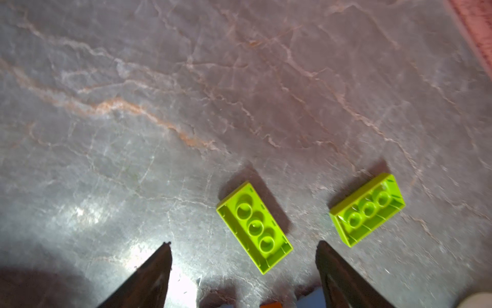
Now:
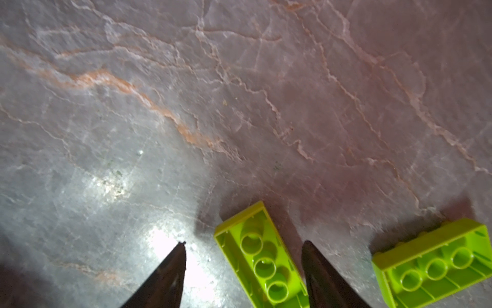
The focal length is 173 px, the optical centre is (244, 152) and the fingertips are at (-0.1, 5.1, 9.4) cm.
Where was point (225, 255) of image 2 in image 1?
[226, 222]
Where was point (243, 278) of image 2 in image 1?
[240, 238]
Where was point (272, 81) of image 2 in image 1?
[245, 95]
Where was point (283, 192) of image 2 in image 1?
[262, 173]
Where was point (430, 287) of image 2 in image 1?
[367, 223]
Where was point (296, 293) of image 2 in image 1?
[280, 245]
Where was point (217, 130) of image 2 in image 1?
[209, 133]
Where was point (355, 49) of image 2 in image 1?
[297, 68]
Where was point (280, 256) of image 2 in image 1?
[266, 219]
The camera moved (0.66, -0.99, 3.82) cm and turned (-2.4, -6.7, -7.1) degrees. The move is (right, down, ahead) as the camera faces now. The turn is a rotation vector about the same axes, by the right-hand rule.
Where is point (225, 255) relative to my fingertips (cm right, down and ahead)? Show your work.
In image 1: (226, 222)
Lens distortion: small
Without the rotation = (226, 222) rotated by (2.4, 6.7, 7.1) degrees = (239, 212)
Disparity in y = 212 - 255 = -43 px
Pixels from centre = 212 - 152 = 60 px
Depth = (focal length × move down - pixels from centre × move ahead) / disparity = (173 × (-0.99) - 60 × 3.82) / (-43) = (-171.27 - 229.2) / (-43) = -400.47 / (-43) = 9.3 cm
Right of the camera ≈ -1.0 cm
Down from the camera ≈ 5.1 cm
From the fingertips = (right, down, depth) - fingertips = (-1.0, 5.1, 9.3) - (-0.1, 5.1, 9.4) = (-0.9, 0.0, -0.1) cm
Would the fingertips close on that exact spot? yes
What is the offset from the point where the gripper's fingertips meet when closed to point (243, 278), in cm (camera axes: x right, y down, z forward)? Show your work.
In image 1: (240, 238)
Lens distortion: small
Without the rotation = (240, 238) rotated by (2.4, 6.7, 7.1) degrees = (250, 229)
Disparity in y = 229 - 278 = -49 px
Pixels from centre = 229 - 152 = 77 px
Depth = (focal length × move down - pixels from centre × move ahead) / disparity = (173 × (-0.99) - 77 × 3.82) / (-49) = (-171.27 - 294.14) / (-49) = -465.41 / (-49) = 9.5 cm
Right of the camera ≈ 0.0 cm
Down from the camera ≈ 6.4 cm
From the fingertips = (right, down, depth) - fingertips = (0.0, 6.4, 9.5) - (-0.1, 5.1, 9.4) = (0.1, 1.3, 0.1) cm
Would the fingertips close on that exact spot? maybe
